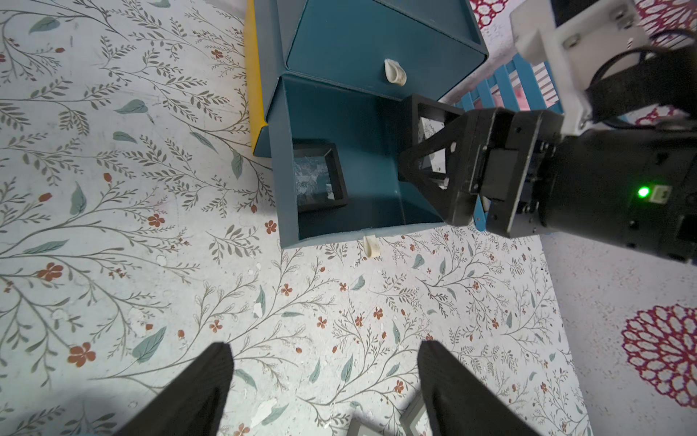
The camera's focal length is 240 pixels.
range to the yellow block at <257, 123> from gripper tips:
26cm.
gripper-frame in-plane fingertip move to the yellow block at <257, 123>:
Left 9cm / up 5cm.
